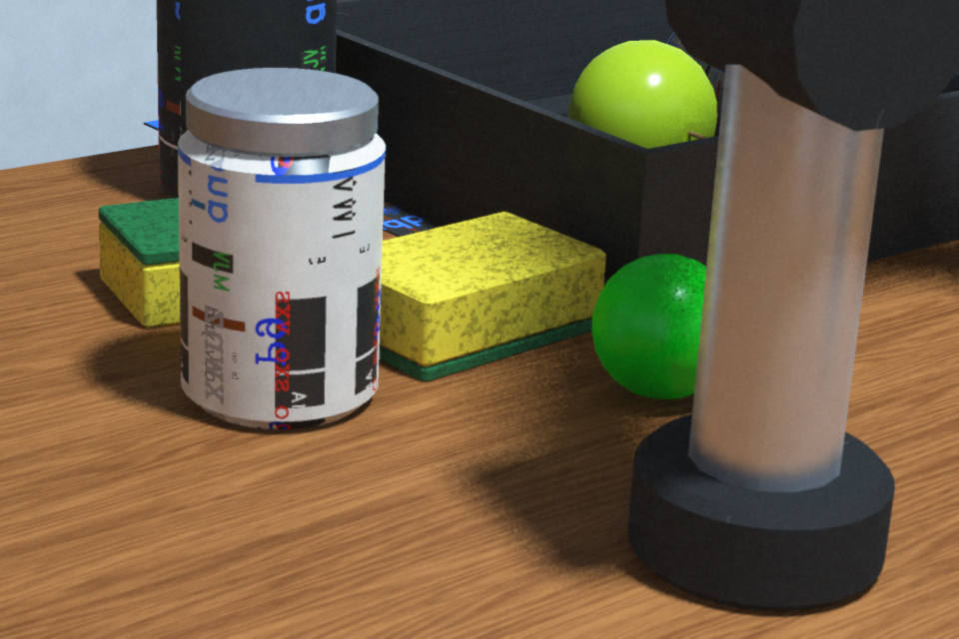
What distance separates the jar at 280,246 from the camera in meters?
0.68 metres
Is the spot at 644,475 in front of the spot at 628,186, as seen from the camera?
Yep
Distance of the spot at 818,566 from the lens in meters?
0.60 metres
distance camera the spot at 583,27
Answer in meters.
1.16 metres
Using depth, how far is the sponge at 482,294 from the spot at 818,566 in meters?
0.22 metres
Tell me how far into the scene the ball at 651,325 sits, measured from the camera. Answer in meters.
0.73 metres
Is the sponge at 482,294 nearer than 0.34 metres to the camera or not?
Nope
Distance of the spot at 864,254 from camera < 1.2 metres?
Yep
